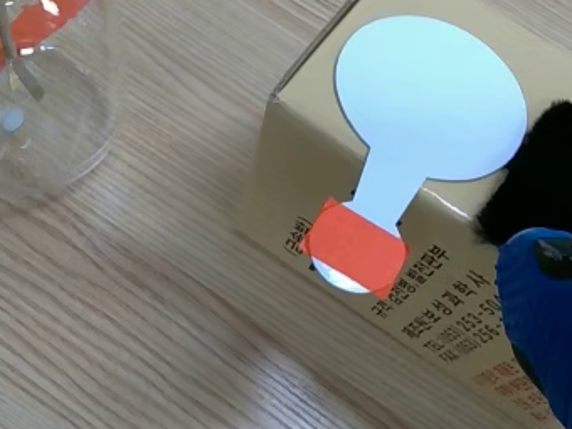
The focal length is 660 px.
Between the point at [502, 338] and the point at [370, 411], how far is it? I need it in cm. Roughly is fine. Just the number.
8
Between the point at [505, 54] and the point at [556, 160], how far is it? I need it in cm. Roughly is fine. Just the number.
5
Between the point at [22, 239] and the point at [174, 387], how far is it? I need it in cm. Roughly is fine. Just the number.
10
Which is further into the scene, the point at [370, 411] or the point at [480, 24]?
point at [370, 411]
